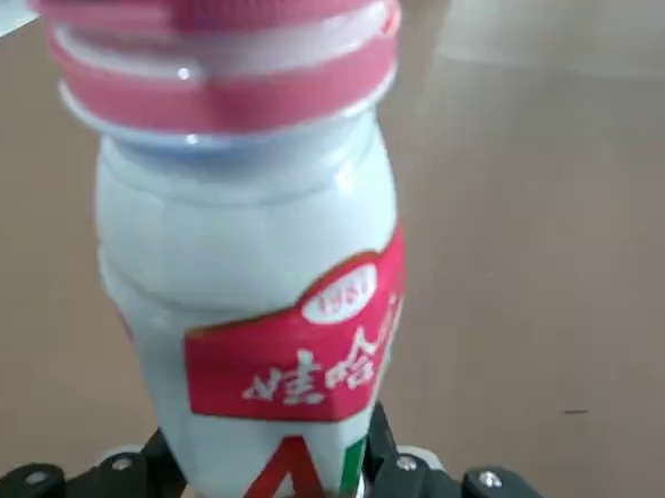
From the gripper's perspective, how far above or below its aim is the pink cap at (218, 58) in mm? Answer: Up 87 mm
How do I reposition the tool tip sideways and up or down so it's aimed at the pink-red label at (303, 362) in mm? Answer: Right 9 mm and up 49 mm
